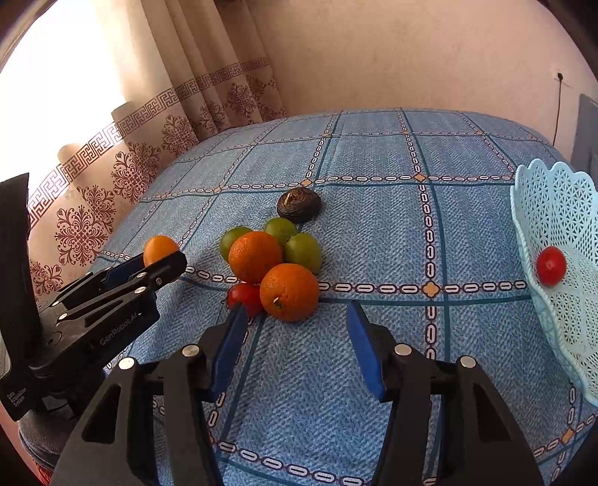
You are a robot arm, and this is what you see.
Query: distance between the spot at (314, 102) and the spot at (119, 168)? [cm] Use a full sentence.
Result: Taking depth into account, the spot at (314, 102) and the spot at (119, 168) are 91.6 centimetres apart.
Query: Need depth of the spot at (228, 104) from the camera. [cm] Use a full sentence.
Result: The spot at (228, 104) appears at a camera distance of 67.4 centimetres.
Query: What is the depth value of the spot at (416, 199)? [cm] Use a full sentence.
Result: From where the picture was taken, the spot at (416, 199) is about 19.2 centimetres away.
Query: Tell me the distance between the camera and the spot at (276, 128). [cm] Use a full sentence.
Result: From the viewpoint of this photo, the spot at (276, 128) is 40.8 centimetres away.
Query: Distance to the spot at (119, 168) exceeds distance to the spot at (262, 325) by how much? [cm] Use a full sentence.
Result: The range offset of the spot at (119, 168) beyond the spot at (262, 325) is 20.8 centimetres.
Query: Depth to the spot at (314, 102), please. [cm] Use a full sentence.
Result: Seen from the camera, the spot at (314, 102) lies at a depth of 95.1 centimetres.
